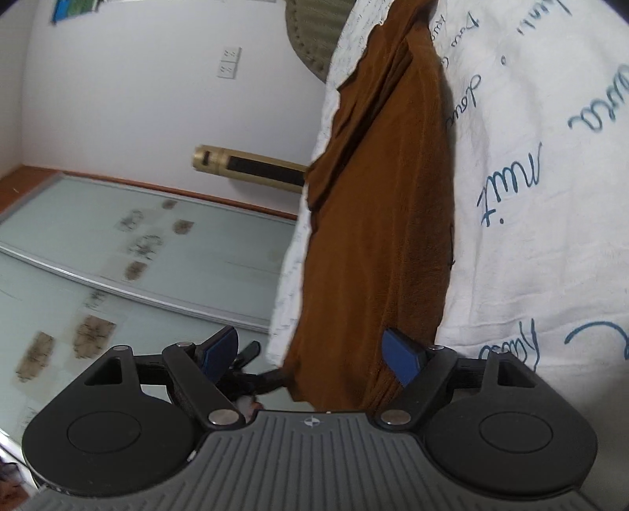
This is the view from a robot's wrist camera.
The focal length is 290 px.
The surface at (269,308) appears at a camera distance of 106.1 cm.
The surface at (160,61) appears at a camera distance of 109.7 cm.
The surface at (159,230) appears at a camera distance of 123.0 cm.
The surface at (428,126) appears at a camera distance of 15.1 cm.
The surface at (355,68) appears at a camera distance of 43.7 cm.
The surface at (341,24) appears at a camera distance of 100.0 cm.
